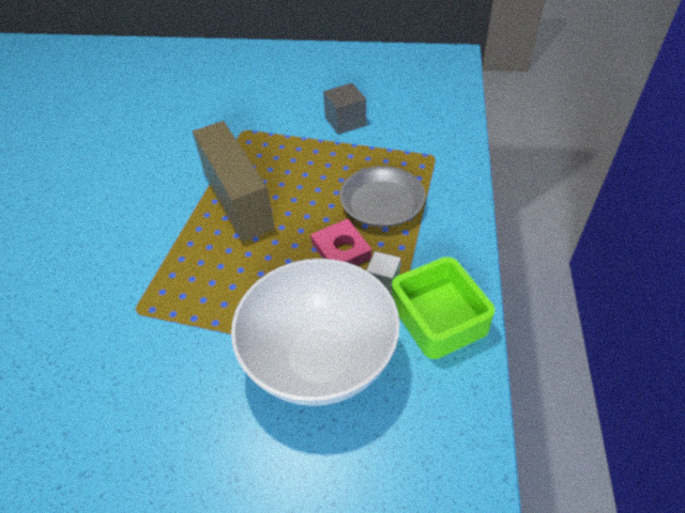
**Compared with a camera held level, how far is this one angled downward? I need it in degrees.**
50

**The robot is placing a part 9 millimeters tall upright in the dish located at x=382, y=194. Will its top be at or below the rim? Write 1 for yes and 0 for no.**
1

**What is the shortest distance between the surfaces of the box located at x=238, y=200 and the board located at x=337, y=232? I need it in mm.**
55

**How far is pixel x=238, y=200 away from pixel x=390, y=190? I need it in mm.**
213

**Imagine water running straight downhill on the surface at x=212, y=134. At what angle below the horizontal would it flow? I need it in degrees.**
0

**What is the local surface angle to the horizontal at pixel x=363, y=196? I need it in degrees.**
0

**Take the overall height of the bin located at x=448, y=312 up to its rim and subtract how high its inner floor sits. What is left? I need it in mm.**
31

